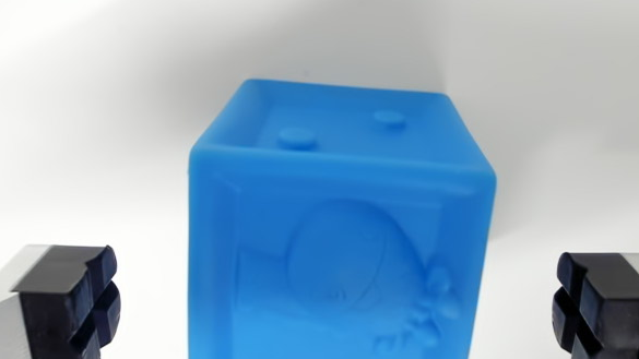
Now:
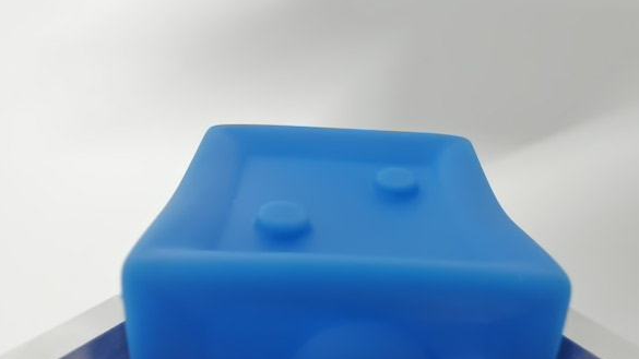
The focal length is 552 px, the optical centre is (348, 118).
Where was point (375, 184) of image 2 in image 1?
moved
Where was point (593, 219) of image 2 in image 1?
out of view
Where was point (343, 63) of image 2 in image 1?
out of view
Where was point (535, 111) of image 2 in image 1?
out of view
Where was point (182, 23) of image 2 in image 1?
out of view
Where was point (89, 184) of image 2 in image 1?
[95, 150]
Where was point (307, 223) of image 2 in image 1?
moved
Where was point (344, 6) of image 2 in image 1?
out of view
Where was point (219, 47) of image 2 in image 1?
out of view
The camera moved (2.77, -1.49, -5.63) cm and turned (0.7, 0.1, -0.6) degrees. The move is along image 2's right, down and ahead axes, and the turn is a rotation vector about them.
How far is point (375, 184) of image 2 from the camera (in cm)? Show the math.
In image 1: it moved, so can't triangulate
Depth by eye: about 9.1 cm
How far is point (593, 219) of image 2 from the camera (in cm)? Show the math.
In image 1: out of view, so can't triangulate
Depth by eye: about 20.8 cm
